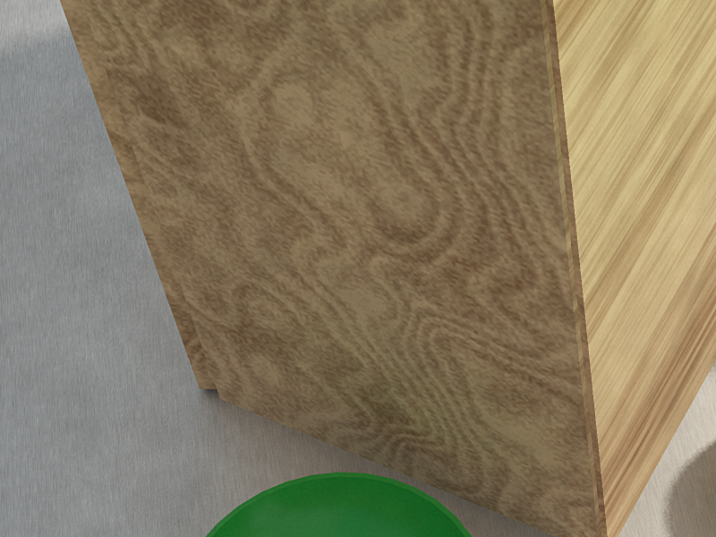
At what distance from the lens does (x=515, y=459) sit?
1094 millimetres

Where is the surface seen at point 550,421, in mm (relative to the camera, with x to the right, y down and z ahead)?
(97, 76, 1043)

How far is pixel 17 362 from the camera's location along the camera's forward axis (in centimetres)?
126.7

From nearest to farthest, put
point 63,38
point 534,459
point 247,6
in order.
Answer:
point 247,6
point 534,459
point 63,38

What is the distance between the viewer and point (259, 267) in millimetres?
1079

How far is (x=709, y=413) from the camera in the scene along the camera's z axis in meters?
1.172

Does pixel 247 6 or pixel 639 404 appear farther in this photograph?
pixel 639 404

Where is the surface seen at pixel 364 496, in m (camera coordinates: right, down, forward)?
(0.004, 0.125, 1.139)

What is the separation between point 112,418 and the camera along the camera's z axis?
123.1 cm

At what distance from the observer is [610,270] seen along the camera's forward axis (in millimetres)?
972

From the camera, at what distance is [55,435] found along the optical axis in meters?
1.229

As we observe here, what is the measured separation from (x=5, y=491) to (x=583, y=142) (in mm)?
480

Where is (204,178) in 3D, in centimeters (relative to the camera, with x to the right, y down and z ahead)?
(-7.7, -4.5, 103.9)

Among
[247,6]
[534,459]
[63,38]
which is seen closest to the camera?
[247,6]

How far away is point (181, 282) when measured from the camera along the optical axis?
3.736 feet

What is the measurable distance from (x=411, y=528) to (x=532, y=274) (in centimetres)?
23.4

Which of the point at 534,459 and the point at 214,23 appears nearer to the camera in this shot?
the point at 214,23

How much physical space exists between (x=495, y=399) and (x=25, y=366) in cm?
34.2

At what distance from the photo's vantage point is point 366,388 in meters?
1.121

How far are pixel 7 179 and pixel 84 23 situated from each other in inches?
15.29

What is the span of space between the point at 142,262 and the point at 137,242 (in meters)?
0.017

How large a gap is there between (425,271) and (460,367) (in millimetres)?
74

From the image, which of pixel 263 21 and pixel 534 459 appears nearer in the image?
pixel 263 21
